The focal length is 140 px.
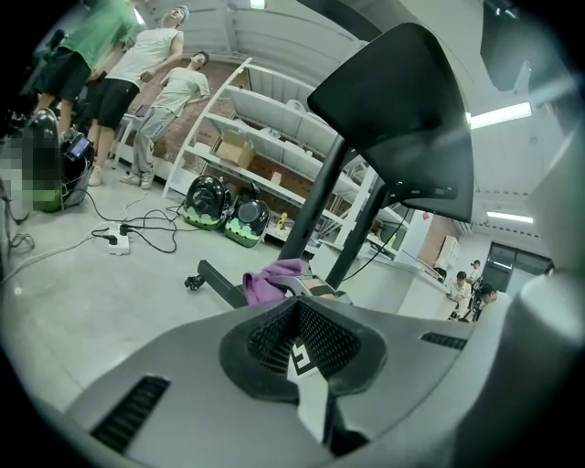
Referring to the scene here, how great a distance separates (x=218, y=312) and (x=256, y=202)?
3.050ft

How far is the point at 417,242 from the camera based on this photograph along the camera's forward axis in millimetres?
1742

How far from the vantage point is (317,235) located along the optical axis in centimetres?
212.4

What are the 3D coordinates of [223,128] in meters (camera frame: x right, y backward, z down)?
(-0.851, -1.347, -1.237)

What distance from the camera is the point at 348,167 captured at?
6.326ft

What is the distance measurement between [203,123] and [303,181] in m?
1.91

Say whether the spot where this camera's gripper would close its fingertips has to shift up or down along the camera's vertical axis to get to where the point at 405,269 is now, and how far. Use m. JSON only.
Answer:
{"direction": "down", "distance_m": 0.097}

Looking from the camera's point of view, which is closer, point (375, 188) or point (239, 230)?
point (375, 188)

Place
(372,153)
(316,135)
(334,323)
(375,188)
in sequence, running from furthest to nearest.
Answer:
(316,135) → (375,188) → (372,153) → (334,323)

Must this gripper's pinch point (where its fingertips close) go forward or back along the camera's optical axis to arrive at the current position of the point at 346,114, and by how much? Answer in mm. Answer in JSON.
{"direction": "forward", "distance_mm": 100}

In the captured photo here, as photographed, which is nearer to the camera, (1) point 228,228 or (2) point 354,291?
(2) point 354,291

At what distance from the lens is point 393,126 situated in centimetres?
18.0

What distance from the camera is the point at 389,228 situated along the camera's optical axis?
202.5 cm

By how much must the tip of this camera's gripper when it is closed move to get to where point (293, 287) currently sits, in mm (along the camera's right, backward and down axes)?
(-7, -126, 50)

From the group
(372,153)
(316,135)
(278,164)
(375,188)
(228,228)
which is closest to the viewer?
(372,153)

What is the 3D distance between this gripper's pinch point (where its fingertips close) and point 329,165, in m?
0.29

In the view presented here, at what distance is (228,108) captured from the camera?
167.3 centimetres

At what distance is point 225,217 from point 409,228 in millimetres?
2303

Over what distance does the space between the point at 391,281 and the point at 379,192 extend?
14.32 inches

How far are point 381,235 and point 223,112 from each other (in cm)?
332.1

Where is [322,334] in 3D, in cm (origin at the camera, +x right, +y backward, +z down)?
(1.8, -7.6, 6.7)

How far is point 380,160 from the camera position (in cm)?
29.5

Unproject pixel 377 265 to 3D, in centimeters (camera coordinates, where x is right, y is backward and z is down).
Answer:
(39.8, -58.9, 17.0)

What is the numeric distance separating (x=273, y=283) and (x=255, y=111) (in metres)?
2.11

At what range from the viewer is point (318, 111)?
0.23 m

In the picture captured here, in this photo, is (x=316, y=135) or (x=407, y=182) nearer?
(x=407, y=182)

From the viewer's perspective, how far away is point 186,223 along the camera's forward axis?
937mm
